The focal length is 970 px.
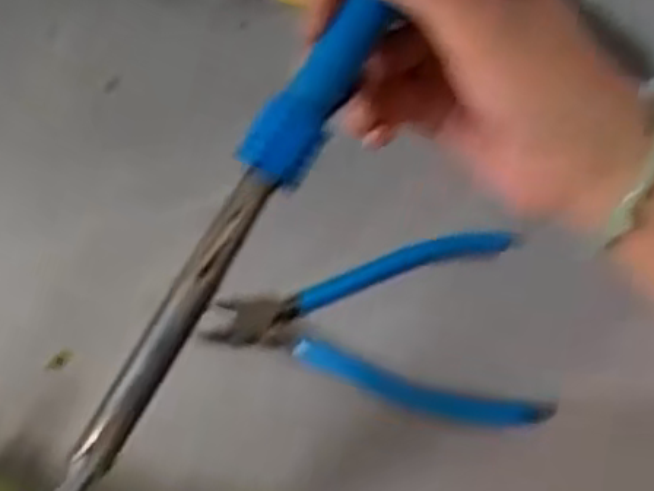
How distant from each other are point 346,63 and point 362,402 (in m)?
0.17

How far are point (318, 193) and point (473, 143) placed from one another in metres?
0.15

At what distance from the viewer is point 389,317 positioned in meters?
0.46

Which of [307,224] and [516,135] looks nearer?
[516,135]

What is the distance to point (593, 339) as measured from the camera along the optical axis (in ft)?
1.52

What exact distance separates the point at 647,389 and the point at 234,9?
0.32 meters

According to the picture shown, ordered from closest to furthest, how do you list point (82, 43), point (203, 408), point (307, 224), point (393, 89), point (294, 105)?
point (294, 105) < point (393, 89) < point (203, 408) < point (307, 224) < point (82, 43)

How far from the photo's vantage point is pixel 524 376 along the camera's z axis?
43.9 cm

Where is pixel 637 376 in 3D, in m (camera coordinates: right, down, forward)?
(0.138, 0.059, 0.455)

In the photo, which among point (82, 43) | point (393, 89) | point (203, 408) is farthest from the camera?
point (82, 43)

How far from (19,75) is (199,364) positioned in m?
0.22

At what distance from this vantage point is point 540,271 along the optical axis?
472mm

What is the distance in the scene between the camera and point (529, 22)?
347mm

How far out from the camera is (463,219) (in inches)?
19.67

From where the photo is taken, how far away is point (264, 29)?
1.935 feet

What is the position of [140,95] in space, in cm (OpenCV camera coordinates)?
(-11.1, -8.9, 57.1)

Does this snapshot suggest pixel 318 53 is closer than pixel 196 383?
Yes

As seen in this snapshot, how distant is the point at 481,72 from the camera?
333 mm

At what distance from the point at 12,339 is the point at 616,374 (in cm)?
28.5

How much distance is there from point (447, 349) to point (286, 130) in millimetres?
164

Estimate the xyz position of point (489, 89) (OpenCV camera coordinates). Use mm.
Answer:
(54, -53, 336)

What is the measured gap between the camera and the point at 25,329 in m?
0.47
